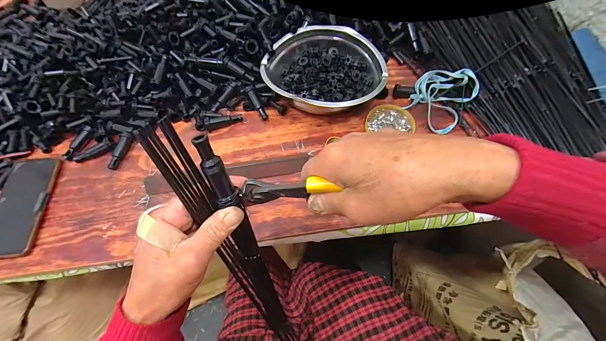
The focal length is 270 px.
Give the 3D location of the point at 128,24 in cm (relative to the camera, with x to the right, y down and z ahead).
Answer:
(-33.7, -28.1, 53.0)

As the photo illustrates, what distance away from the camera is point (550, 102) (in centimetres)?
47.1

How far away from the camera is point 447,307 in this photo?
0.708 m

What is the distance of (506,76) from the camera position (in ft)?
1.632

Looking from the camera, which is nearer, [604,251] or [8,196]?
[604,251]

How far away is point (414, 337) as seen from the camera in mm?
462

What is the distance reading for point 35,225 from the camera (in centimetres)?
42.6

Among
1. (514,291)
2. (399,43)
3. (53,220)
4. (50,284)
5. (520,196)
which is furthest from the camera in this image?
(50,284)

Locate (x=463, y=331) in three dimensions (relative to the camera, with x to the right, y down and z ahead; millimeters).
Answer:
(371, 373, 634)

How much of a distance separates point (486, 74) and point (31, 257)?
80.6cm

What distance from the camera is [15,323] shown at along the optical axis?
0.694m

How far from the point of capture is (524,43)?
51.7 cm

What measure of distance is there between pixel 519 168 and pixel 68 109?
2.085 ft

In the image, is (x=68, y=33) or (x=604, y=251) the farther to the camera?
(x=68, y=33)

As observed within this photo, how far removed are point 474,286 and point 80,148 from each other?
97.3 cm

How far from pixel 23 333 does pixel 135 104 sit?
2.635 ft

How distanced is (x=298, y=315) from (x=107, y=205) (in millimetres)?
422

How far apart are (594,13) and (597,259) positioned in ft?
2.064

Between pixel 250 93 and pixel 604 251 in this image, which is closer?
pixel 604 251

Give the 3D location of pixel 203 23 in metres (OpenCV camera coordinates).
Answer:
(-0.192, -0.285, 0.531)

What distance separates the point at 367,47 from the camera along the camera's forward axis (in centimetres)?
49.9

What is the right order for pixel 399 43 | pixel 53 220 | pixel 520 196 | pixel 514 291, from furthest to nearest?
pixel 399 43 > pixel 514 291 > pixel 53 220 > pixel 520 196

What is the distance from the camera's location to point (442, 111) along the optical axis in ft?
1.663
